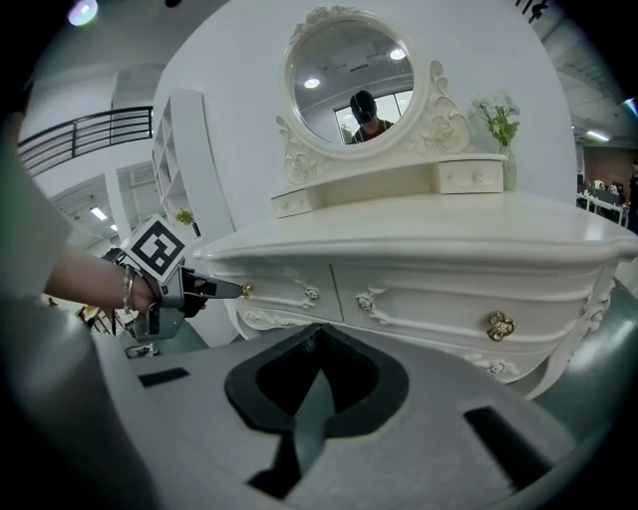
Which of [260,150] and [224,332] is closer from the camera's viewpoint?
[260,150]

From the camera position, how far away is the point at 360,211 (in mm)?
307

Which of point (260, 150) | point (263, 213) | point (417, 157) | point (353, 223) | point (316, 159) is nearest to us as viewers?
point (353, 223)

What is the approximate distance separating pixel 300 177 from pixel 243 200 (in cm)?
49.3

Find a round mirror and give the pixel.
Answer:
[349, 85]

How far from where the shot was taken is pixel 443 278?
0.121 meters

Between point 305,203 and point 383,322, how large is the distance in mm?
421

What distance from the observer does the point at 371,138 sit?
416mm

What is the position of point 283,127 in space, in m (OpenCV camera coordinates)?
(-0.153, -0.498, 0.504)

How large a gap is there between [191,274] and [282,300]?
6.56 inches

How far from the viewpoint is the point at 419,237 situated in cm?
11.9

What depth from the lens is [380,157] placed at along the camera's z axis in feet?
1.361

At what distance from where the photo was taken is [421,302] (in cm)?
14.7

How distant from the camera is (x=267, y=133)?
0.579 meters

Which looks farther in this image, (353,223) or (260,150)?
(260,150)

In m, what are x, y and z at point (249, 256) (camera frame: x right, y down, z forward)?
(-0.122, 0.012, 0.243)

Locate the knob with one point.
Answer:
[245, 290]

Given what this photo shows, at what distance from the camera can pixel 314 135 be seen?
0.476 meters

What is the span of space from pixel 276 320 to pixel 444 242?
343 millimetres
